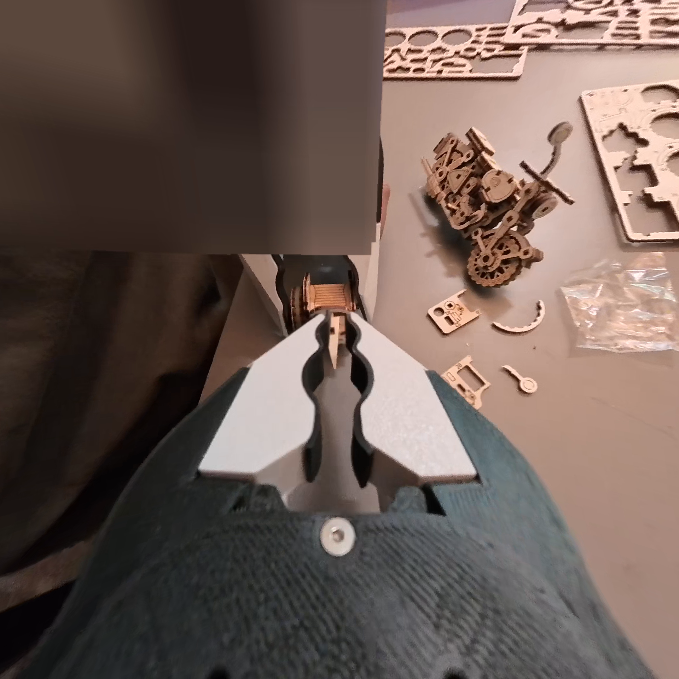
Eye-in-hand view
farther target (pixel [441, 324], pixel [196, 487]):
pixel [441, 324]
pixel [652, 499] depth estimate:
14.4 cm
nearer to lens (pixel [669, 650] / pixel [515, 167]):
pixel [669, 650]
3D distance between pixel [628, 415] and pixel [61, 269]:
32.0 cm
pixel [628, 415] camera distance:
16.0 cm
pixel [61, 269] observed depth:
15.2 cm
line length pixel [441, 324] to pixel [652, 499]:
13.7 cm
